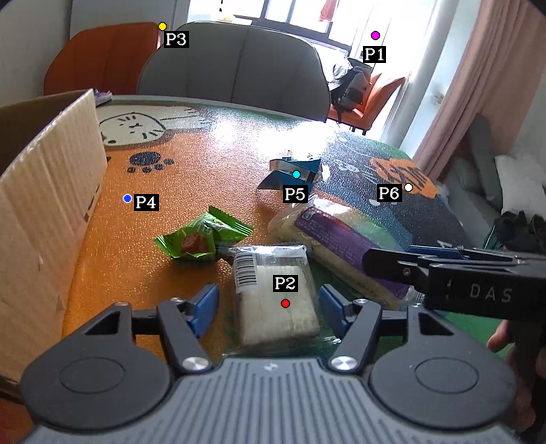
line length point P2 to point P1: 126.9 inches
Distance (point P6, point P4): 15.1 inches
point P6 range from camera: 14.1 inches
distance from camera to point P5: 8.7 inches
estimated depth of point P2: 5.8 inches
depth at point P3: 23.8 inches
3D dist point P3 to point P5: 33.5 inches
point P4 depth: 8.2 inches
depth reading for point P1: 82.3 inches
